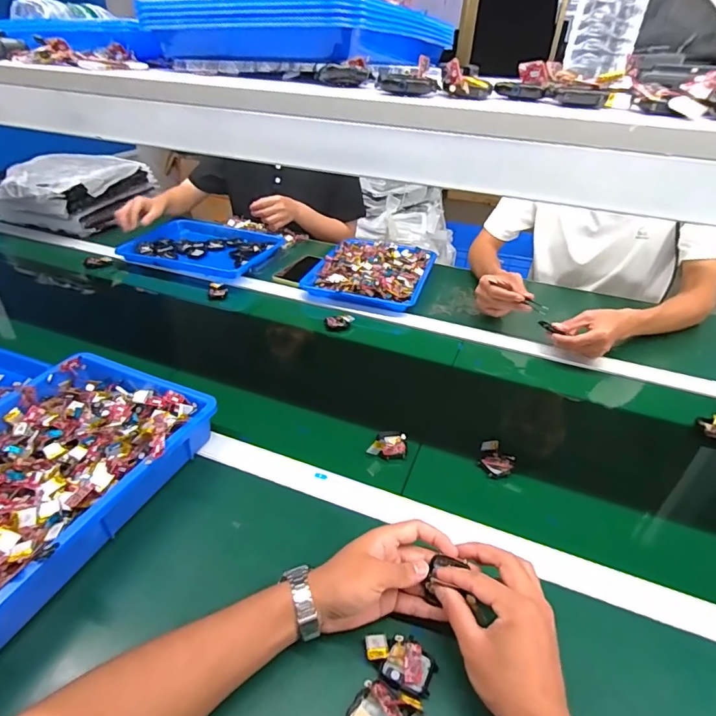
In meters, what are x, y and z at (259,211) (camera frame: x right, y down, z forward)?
(-0.242, -0.358, 1.123)

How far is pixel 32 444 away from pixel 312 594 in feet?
1.284

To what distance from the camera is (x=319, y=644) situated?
0.403 m

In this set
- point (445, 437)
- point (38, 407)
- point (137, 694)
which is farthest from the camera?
point (445, 437)

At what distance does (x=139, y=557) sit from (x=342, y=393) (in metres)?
0.922

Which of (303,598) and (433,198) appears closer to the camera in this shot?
(303,598)

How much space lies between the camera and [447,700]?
381mm

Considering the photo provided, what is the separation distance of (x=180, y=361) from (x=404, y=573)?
3.684 feet

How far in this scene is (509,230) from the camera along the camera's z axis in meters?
1.061

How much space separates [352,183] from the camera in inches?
48.37

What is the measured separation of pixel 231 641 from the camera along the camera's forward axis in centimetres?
36.2

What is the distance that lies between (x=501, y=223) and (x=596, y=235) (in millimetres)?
202

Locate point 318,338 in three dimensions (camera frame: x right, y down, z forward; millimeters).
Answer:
(-129, -62, 1481)

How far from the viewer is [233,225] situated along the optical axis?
121.8 cm

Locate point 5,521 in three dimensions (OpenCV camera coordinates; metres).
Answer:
(-0.335, 0.155, 0.436)

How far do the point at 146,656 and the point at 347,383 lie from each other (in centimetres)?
107.6

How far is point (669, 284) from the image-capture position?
0.982 meters

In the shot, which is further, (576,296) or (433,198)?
(433,198)

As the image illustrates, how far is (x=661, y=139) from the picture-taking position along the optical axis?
288 mm

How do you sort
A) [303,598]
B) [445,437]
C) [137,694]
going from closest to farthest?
[137,694], [303,598], [445,437]

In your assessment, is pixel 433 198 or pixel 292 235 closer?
pixel 292 235

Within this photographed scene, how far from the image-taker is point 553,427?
3.897ft

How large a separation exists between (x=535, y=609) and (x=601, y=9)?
1.912 feet
